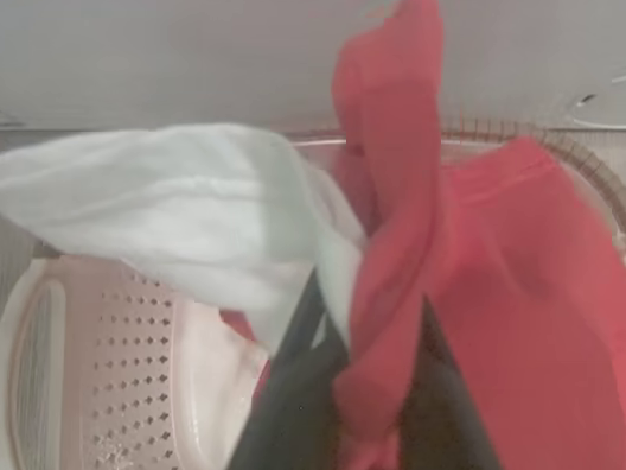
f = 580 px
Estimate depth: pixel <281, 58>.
31.8 centimeters
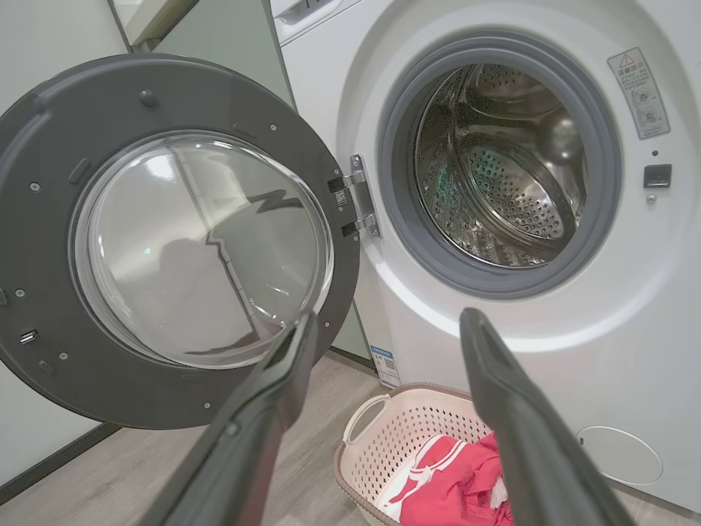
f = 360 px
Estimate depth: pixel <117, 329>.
44.3 centimeters
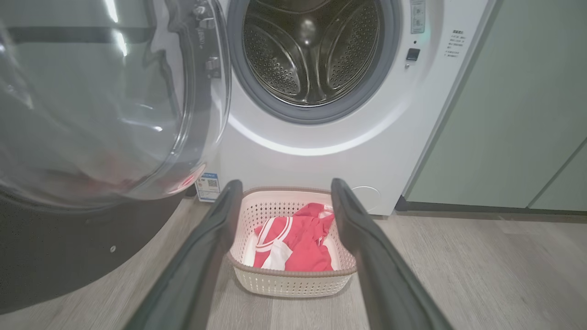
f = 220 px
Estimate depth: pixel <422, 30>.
43.3 centimeters
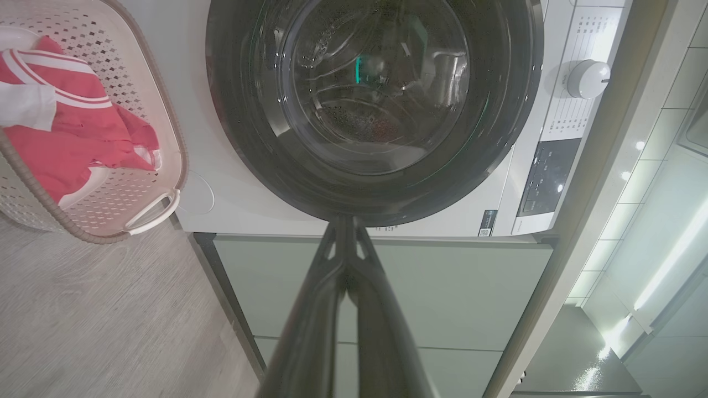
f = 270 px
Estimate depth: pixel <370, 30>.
44.2 centimeters
